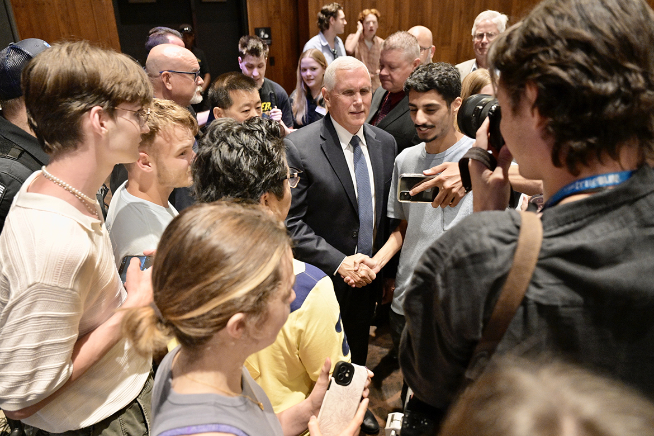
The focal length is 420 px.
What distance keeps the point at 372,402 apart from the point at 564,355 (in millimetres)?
1915

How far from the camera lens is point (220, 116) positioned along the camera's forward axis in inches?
113

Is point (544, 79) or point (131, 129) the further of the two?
point (131, 129)

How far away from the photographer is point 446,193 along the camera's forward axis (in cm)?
132

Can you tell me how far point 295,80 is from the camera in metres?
6.04

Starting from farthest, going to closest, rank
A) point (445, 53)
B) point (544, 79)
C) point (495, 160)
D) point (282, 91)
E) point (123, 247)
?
point (445, 53) → point (282, 91) → point (123, 247) → point (495, 160) → point (544, 79)

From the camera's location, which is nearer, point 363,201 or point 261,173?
point 261,173

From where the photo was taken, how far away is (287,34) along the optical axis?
579 centimetres

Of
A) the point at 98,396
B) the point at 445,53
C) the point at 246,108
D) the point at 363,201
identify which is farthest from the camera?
the point at 445,53

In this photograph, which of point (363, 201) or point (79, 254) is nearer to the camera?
point (79, 254)

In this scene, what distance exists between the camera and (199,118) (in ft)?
11.7

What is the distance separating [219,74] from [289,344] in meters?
5.32

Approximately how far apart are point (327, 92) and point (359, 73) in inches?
8.2

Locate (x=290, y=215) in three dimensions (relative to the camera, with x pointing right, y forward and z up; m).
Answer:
(-0.19, 2.16, 0.01)

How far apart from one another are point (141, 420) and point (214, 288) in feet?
2.49

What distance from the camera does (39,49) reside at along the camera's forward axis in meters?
1.95

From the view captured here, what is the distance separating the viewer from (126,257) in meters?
1.45

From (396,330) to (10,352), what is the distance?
176 centimetres

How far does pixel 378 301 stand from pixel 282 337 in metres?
1.54

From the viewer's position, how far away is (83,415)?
1.09 m

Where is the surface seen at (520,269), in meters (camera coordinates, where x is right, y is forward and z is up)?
(0.28, 0.60, -0.07)

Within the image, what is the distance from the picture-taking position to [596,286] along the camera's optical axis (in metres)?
0.60

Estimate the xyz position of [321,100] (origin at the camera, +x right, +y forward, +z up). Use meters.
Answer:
(-0.06, 4.09, 1.15)
